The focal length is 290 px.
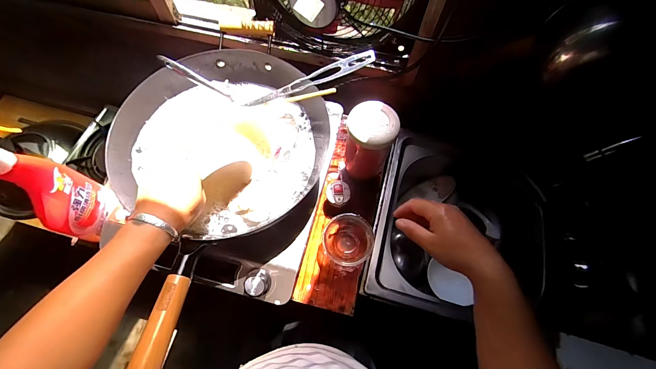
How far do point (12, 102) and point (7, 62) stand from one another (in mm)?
318

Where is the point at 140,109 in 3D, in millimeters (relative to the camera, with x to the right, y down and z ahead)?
(-315, -126, 488)

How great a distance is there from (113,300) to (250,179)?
0.807ft

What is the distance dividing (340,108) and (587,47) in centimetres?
38.0

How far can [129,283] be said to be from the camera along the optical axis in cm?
29.6

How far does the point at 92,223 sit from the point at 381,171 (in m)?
0.550

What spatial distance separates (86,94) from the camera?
55.39 inches

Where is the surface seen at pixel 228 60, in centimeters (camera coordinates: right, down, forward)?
(-18.5, -22.9, 53.7)

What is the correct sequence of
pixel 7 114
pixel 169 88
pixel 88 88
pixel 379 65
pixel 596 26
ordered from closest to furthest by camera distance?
pixel 596 26
pixel 169 88
pixel 379 65
pixel 7 114
pixel 88 88

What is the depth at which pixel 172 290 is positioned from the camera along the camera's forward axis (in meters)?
0.339

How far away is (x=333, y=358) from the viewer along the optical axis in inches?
14.02

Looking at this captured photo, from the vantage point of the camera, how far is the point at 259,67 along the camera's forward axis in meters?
0.540

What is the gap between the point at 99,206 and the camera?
0.506 meters

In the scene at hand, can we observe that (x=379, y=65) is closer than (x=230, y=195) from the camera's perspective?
No

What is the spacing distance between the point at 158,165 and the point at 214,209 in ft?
0.387

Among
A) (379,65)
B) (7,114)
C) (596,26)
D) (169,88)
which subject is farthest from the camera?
(7,114)

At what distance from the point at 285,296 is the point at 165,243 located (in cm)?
20.5

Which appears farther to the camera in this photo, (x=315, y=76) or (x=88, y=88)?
(x=88, y=88)

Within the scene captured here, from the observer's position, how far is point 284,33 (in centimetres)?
63.1

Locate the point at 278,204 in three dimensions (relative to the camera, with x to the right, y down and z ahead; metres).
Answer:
(-0.078, 0.032, 0.461)

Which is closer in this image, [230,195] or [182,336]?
[230,195]

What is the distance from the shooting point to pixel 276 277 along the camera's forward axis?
45.8 centimetres

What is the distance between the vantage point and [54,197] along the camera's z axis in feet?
1.414
